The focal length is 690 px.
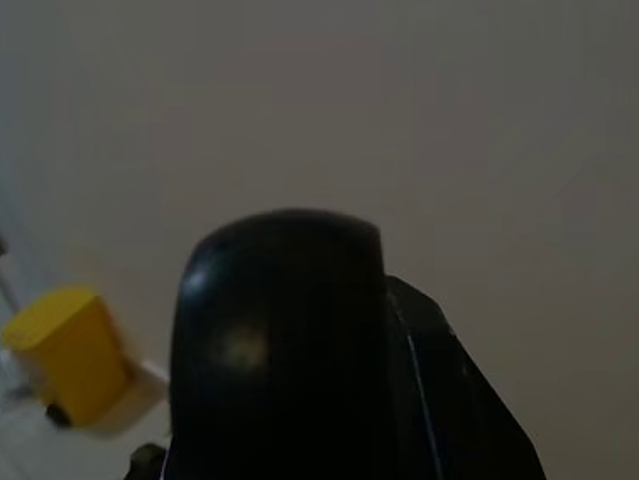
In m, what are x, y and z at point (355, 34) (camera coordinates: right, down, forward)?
(0.025, -0.142, 0.464)

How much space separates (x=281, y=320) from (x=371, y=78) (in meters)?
0.437

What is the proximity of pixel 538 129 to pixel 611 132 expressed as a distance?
0.138ft

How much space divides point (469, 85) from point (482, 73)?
13 mm

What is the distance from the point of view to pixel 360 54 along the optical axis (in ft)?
1.540

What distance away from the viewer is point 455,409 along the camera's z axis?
73 mm

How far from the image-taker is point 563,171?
0.406m

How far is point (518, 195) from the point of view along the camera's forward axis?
0.440m

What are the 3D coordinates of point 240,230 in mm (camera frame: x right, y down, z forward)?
(-7, -1, 64)

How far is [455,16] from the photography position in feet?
1.313

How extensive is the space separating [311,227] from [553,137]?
14.51 inches

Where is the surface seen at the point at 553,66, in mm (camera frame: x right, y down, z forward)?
(127, -95, 375)

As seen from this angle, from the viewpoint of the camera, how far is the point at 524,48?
0.380 meters

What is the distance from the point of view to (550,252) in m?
0.445

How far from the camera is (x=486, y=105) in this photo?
420 mm

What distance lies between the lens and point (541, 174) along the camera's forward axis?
1.375 feet
